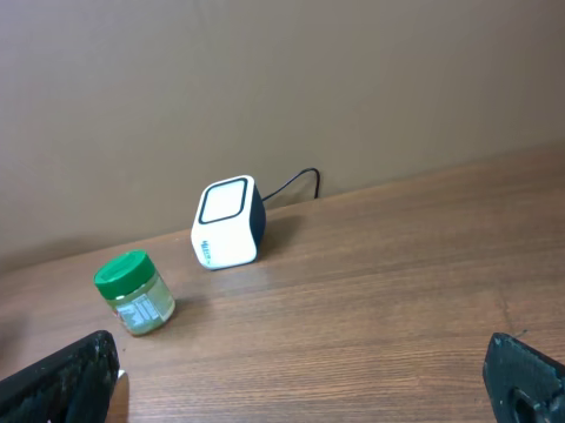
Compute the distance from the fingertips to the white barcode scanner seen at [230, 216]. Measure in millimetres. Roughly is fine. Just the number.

440

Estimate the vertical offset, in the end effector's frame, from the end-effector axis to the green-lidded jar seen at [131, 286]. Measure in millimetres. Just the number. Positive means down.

184

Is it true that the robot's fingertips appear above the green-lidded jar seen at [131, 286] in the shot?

no

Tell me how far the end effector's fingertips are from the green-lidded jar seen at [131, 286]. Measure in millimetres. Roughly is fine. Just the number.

387

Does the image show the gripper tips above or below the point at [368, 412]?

above

